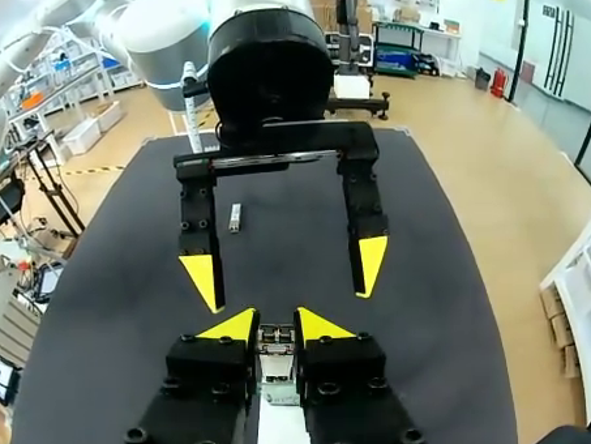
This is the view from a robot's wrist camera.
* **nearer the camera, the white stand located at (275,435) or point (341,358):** point (341,358)
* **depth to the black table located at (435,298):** 32.1 cm
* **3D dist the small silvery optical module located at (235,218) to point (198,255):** 27.0 cm
